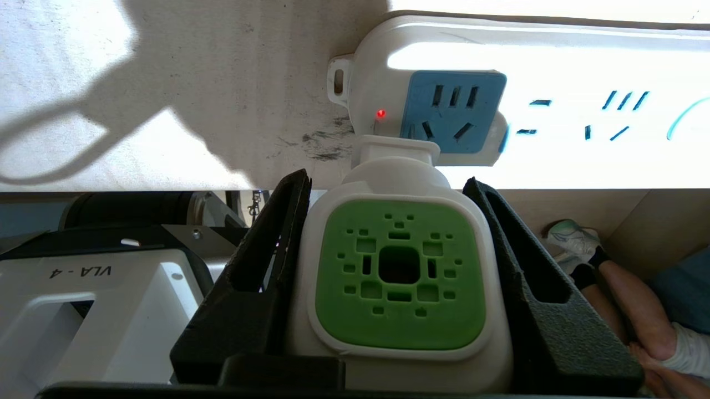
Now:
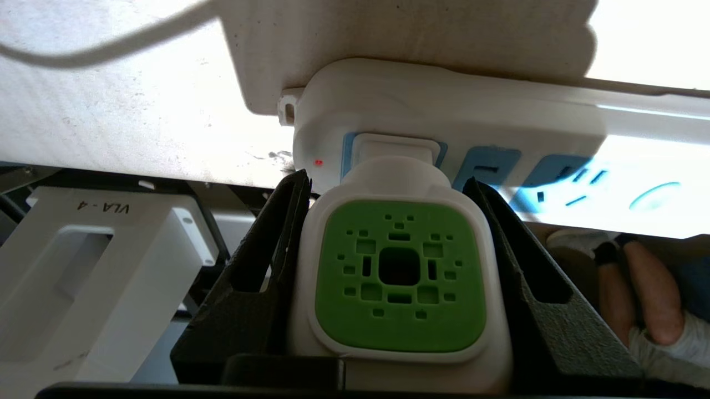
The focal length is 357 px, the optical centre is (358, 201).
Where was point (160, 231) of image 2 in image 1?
[149, 289]
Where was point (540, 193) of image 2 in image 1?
[587, 127]
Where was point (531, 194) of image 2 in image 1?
[578, 129]
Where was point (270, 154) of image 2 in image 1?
[304, 137]
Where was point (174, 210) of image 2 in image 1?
[162, 266]
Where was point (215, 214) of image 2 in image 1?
[209, 264]
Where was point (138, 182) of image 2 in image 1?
[121, 240]
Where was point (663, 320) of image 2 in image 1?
[655, 334]
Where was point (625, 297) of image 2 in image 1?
[614, 318]
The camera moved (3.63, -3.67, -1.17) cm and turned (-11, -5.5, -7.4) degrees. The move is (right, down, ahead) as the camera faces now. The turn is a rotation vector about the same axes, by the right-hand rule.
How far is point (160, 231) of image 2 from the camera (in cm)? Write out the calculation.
Same point in image 1: (149, 289)
Lens distortion: small
With the camera's turn undone = (149, 289) rotated by (11, 5.5, 7.4) degrees = (192, 193)
Shift in y = 193 - 231 = -38 px
Pixels from centre = 193 - 201 = -8 px
Depth = (focal length * move down - pixels from centre * move ahead) / shift = (357 * (-3.67) - (-8) * (-1.17)) / (-38) = (-1310.19 - 9.36) / (-38) = -1319.55 / (-38) = 34.7 cm
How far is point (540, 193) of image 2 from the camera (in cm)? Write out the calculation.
Same point in image 1: (587, 127)
Lens distortion: small
With the camera's turn undone = (587, 127) rotated by (11, 5.5, 7.4) degrees = (667, 81)
Shift in x = 667 - 540 = 127 px
Pixels from centre = 667 - 358 = 309 px
Depth = (focal length * move right - pixels from centre * move ahead) / shift = (357 * 3.63 - 309 * (-1.17)) / 127 = (1295.91 - (-361.53)) / 127 = 1657.44 / 127 = 13.1 cm
